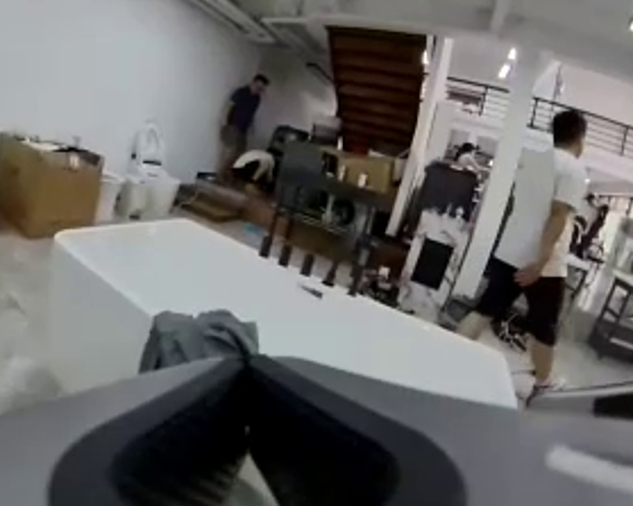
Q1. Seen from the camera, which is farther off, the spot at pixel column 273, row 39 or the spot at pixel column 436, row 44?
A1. The spot at pixel column 273, row 39.

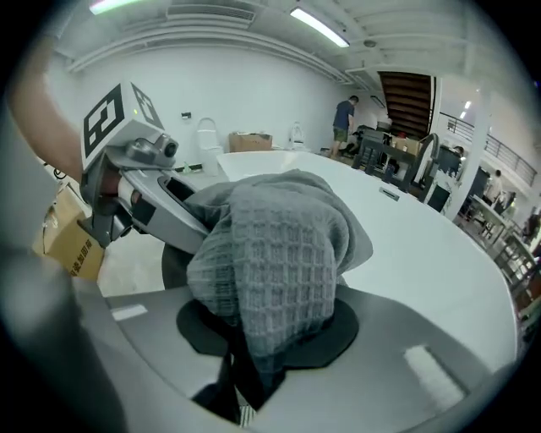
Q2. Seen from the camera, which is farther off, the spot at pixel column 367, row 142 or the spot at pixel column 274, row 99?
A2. The spot at pixel column 274, row 99.

